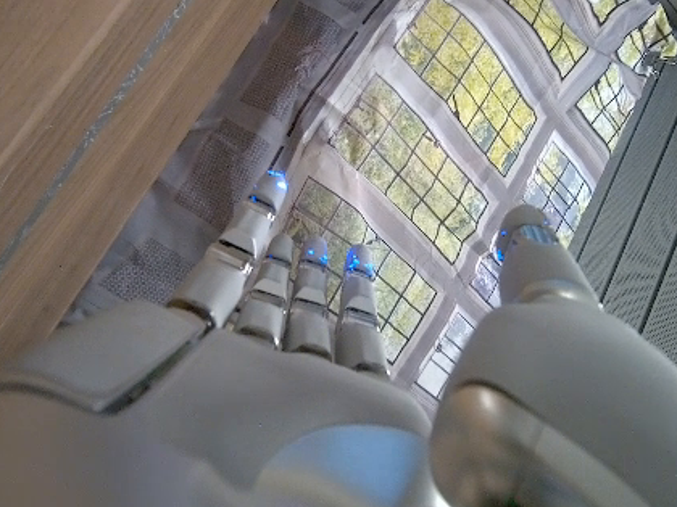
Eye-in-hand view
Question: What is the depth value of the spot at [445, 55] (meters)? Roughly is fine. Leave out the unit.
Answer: 0.73

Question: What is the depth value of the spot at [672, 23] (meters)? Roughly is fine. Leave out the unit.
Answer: 1.91

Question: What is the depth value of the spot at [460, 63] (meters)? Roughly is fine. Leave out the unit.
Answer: 0.74

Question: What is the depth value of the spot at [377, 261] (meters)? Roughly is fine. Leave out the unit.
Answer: 0.68

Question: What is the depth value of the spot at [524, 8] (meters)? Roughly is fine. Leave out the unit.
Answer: 0.82

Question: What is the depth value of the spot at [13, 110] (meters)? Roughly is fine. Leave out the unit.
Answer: 0.27

